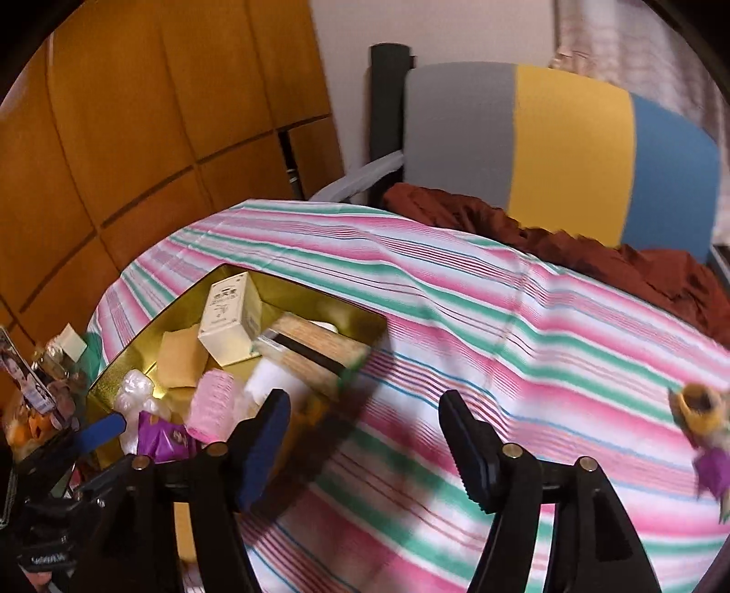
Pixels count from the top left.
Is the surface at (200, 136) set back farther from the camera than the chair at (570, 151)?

yep

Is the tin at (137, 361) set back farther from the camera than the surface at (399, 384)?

yep

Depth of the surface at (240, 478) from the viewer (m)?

0.064 m

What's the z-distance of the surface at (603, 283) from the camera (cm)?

28.2 cm

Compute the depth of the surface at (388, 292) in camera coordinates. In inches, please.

12.5 in

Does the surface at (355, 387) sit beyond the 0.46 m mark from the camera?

nope

